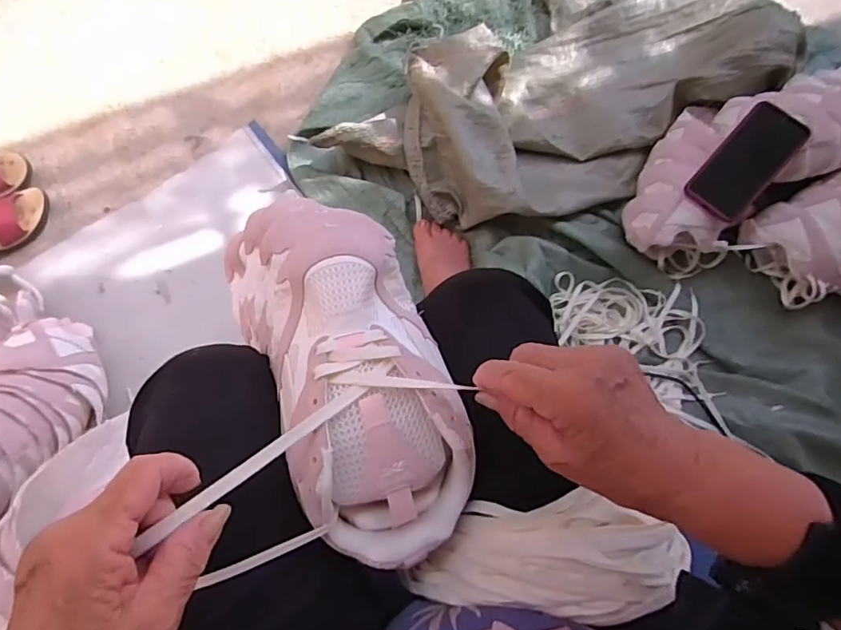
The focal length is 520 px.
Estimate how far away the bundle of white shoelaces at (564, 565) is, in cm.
34.0
